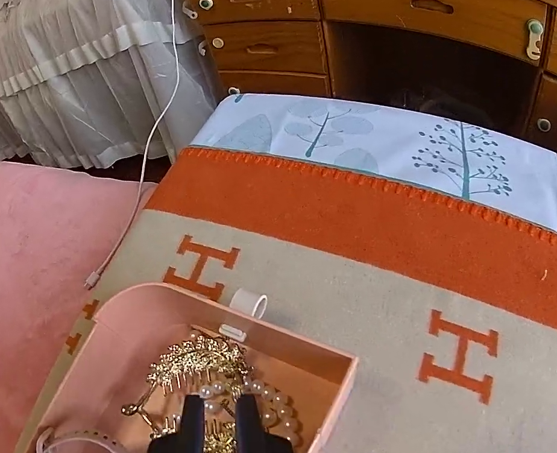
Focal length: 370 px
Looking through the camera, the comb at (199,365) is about 7.3 in away.
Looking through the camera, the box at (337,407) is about 5.4 in away.
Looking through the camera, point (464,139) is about 11.6 in away.
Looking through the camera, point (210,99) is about 45.6 in away.
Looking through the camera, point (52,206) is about 21.0 in away.
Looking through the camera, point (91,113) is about 47.4 in away.
